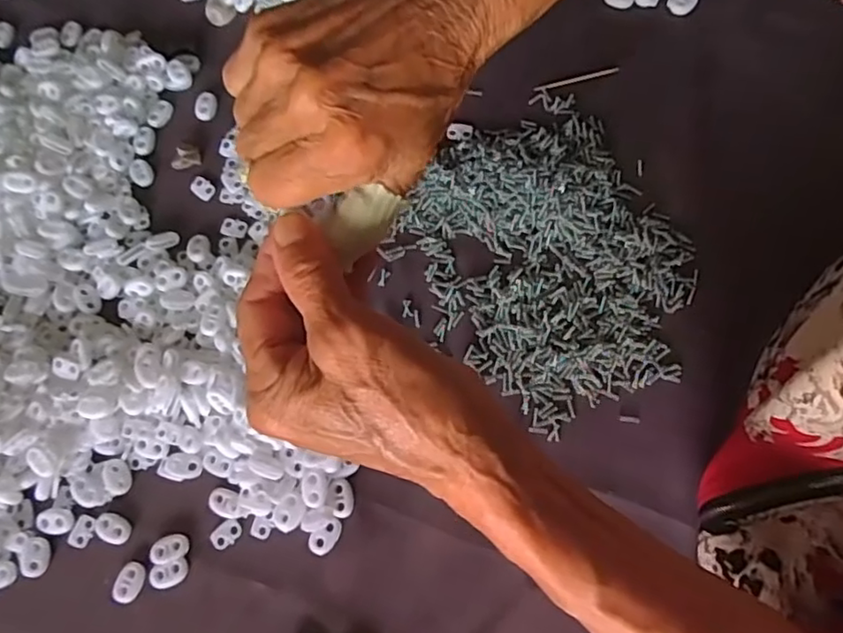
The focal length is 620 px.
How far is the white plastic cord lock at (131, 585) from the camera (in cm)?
37.1
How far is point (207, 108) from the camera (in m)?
0.471
